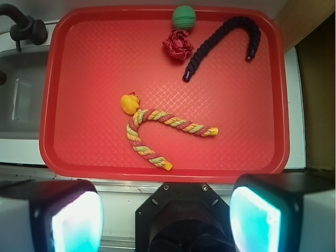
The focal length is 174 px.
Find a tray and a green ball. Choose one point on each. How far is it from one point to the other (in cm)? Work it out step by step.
Tray: pixel (95, 78), depth ≈ 30.7 cm
Green ball: pixel (184, 17), depth ≈ 29.1 cm
Gap in the image plane ≈ 18.8 cm
Depth gap = 30.7 - 29.1 = 1.6 cm
Total distance = sqrt(gap in the image plane^2 + depth gap^2) = sqrt(18.8^2 + 1.6^2) = 18.9 cm
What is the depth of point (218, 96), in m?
0.300
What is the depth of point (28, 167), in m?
0.316
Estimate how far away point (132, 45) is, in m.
0.312
